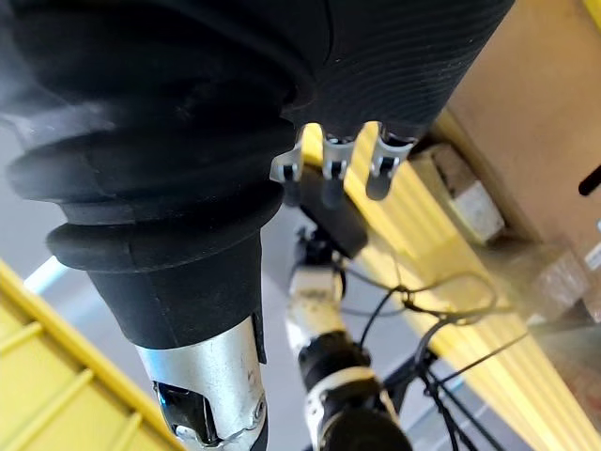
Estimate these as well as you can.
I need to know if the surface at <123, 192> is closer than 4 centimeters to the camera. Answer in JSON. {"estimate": false}
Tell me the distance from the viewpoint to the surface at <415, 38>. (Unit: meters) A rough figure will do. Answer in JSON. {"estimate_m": 0.07}
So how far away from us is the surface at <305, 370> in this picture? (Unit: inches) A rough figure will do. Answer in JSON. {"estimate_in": 13}
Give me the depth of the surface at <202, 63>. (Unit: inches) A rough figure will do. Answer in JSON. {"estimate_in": 2}
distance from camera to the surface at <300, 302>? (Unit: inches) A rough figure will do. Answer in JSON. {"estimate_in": 15}
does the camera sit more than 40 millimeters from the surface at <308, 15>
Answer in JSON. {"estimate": true}
